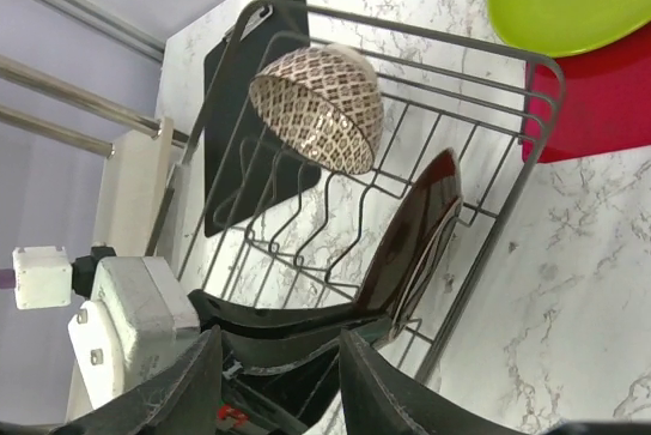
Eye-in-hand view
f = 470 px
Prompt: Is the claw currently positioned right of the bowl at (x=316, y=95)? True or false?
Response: false

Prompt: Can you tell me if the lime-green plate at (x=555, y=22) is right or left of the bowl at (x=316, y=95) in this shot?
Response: right

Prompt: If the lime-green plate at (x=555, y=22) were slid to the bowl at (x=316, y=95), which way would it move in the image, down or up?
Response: down

